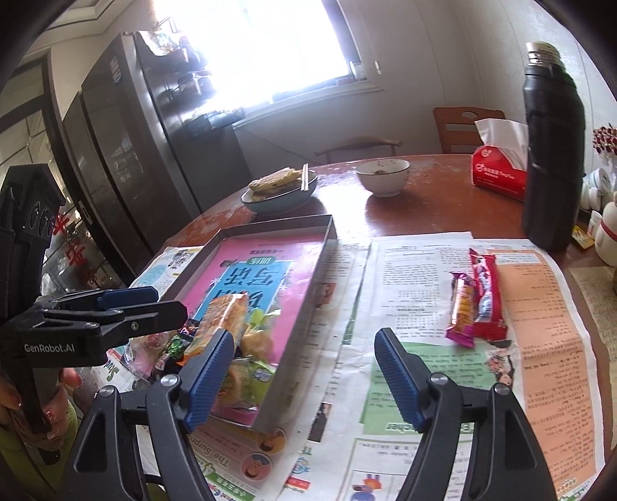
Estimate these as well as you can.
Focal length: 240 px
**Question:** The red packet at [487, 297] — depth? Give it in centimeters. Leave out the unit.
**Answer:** 17.6

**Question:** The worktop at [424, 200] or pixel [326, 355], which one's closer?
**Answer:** pixel [326, 355]

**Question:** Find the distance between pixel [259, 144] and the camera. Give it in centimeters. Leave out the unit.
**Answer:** 129.4

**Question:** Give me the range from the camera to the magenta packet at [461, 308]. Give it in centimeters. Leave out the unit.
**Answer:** 18.4

